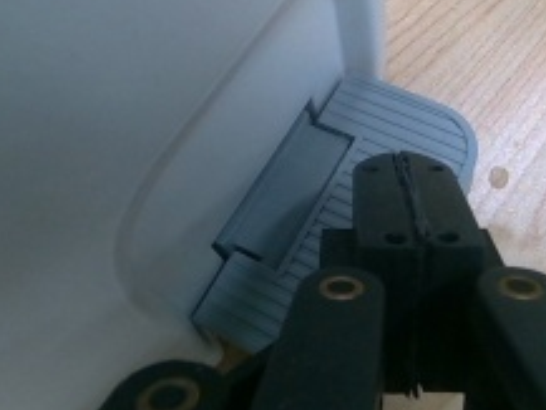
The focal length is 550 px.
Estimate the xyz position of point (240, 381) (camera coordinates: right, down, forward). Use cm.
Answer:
(-0.3, 2.0, 6.4)

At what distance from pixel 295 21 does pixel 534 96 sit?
82 millimetres

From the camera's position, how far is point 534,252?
0.410 ft

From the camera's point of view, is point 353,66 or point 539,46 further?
point 539,46

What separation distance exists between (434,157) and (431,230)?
1.14 inches

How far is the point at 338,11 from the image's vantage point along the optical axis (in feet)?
0.353

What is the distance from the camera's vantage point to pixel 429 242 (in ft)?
0.247

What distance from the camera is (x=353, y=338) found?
0.203ft

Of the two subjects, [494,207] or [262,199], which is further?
[494,207]

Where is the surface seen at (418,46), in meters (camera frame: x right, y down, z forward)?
(0.044, -0.047, 0.156)

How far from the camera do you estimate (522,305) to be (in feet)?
0.213

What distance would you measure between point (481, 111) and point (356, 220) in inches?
3.17

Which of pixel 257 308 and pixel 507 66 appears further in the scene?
pixel 507 66

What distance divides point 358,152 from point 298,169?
1.2 cm

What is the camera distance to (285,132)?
0.100 metres

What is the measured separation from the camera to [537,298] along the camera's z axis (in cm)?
6.6

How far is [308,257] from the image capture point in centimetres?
9.6

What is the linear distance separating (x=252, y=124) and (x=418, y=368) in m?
0.045

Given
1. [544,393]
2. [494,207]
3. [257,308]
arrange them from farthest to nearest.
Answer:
[494,207] > [257,308] > [544,393]

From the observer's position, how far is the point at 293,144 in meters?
0.101

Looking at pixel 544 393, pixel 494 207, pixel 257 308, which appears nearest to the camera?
pixel 544 393

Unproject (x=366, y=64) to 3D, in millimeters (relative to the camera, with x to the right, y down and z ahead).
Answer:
(20, -30, 113)

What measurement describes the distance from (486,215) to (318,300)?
79mm
